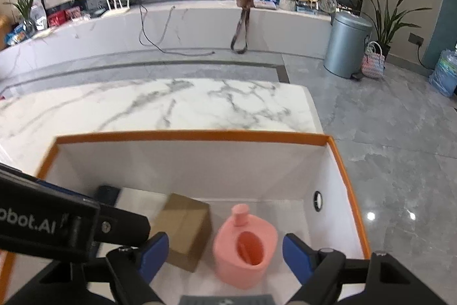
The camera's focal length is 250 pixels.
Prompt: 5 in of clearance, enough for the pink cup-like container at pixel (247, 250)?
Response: yes

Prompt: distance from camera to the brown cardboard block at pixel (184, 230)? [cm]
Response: roughly 22.8 cm

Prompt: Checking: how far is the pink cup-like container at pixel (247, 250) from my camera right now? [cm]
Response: roughly 21.7 cm

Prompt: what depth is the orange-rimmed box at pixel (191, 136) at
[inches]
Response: roughly 9.1 in

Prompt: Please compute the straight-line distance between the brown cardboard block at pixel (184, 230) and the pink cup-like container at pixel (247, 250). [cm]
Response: roughly 6.2 cm

